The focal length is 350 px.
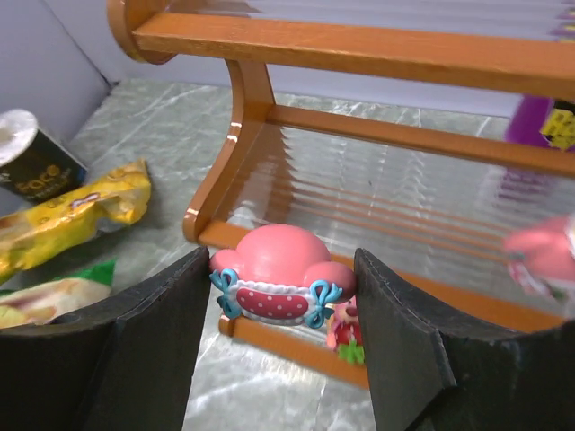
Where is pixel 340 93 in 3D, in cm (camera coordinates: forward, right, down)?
(54.8, 7.1, -18.6)

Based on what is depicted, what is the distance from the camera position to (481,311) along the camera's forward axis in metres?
0.204

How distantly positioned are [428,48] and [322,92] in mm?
450

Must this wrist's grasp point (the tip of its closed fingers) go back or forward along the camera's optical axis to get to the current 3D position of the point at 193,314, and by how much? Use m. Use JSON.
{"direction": "back", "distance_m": 0.027}

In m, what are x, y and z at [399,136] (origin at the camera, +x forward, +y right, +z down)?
(0.280, 0.083, -0.062)

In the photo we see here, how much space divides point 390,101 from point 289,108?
0.870 ft

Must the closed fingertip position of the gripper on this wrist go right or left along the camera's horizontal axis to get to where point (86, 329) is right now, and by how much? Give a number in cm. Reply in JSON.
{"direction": "left", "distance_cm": 3.2}

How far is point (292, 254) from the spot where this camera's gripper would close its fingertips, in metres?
0.020

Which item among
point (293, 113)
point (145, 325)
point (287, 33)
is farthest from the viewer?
point (293, 113)

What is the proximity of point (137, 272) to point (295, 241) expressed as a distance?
1.199 ft

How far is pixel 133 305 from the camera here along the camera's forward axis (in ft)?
0.280

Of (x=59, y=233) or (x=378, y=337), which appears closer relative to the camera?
(x=378, y=337)

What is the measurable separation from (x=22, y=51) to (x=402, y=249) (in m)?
0.623

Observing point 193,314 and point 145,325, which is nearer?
point 145,325

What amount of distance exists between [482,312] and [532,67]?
14.2 centimetres

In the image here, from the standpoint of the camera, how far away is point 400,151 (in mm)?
283

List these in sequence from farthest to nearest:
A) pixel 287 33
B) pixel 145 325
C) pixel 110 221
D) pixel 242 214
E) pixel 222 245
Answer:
pixel 110 221, pixel 242 214, pixel 222 245, pixel 287 33, pixel 145 325

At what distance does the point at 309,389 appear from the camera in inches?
13.38

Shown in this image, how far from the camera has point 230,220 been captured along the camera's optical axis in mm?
277

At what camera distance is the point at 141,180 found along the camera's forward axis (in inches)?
18.61

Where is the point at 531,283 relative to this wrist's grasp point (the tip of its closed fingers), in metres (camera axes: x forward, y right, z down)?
(0.052, 0.141, 0.022)

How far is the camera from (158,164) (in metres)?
0.528

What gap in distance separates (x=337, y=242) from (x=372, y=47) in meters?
0.295

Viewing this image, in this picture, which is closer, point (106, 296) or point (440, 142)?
point (440, 142)

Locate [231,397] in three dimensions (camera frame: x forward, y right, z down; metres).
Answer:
(0.347, -0.062, 0.182)

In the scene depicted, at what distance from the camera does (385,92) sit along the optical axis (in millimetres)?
518

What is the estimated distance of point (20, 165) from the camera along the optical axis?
1.461ft
